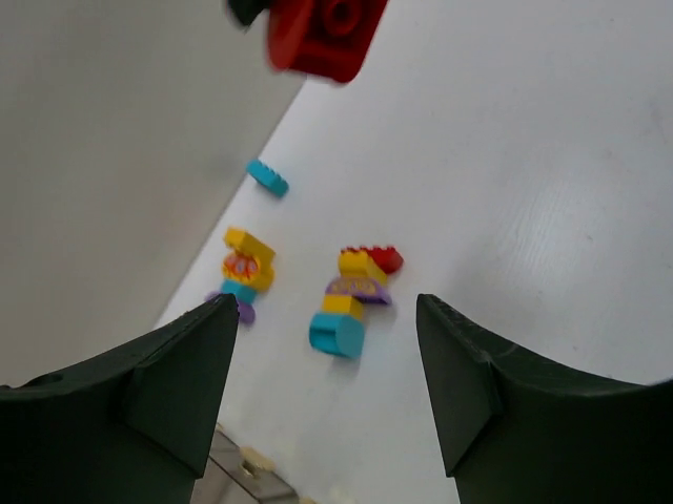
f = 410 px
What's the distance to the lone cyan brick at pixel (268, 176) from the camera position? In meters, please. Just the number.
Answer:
0.559
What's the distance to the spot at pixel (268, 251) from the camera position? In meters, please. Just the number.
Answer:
0.531
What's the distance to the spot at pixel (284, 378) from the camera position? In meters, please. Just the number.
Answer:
0.465
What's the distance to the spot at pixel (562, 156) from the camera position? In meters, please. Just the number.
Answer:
0.421
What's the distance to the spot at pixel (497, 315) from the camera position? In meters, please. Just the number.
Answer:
0.390
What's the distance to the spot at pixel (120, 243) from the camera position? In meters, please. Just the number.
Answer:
0.511
